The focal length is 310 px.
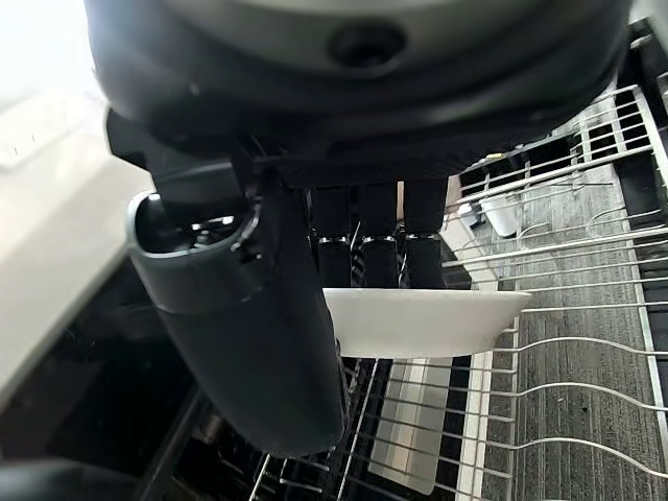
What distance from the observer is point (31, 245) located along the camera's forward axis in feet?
0.582

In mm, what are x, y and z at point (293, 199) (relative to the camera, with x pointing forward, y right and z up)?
(68, -9, 14)

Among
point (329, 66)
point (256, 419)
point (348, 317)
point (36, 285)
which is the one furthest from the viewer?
point (36, 285)

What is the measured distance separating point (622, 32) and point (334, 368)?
0.086 metres

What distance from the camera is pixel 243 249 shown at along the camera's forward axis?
0.186ft

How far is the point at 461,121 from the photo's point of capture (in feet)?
0.174

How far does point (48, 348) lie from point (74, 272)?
0.152ft

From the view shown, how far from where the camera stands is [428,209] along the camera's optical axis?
0.430 feet

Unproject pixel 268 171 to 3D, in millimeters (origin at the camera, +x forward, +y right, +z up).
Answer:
(62, -13, 18)

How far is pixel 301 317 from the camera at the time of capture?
0.069m

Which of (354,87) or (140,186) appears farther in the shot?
(140,186)

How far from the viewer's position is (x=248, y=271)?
58mm

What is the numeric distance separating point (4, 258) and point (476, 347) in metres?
0.250

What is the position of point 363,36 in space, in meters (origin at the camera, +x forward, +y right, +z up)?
(0.043, 0.004, 0.031)

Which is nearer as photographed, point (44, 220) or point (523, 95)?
point (523, 95)

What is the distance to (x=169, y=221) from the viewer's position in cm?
5.9

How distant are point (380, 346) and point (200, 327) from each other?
8.9 centimetres

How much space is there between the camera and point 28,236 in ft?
0.583

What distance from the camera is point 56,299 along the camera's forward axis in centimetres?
18.5

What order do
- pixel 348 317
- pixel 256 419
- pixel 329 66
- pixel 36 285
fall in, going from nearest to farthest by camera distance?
1. pixel 329 66
2. pixel 256 419
3. pixel 348 317
4. pixel 36 285

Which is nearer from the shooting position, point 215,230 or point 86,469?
point 215,230

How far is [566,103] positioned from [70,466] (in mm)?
297

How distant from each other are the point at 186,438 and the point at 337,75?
0.297 m
